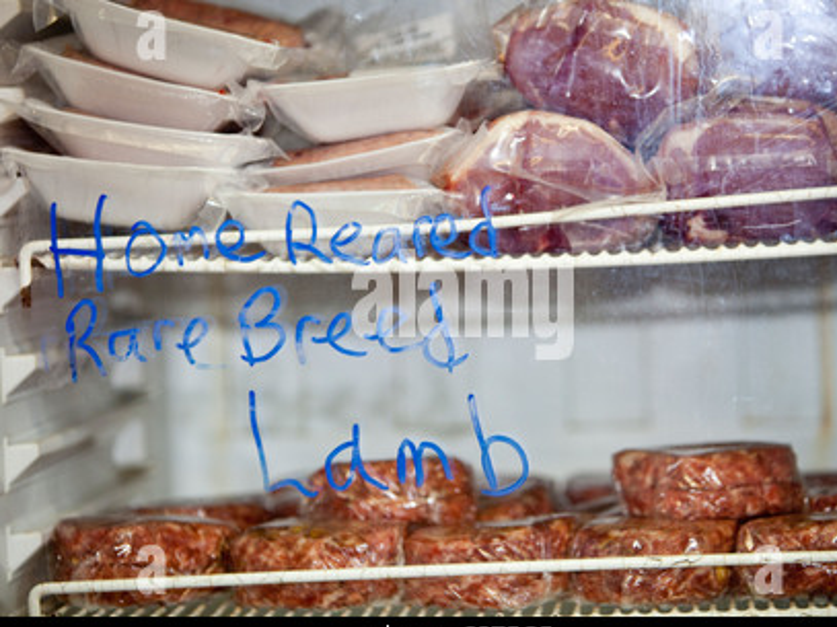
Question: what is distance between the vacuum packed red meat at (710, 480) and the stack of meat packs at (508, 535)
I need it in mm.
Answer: 124 mm

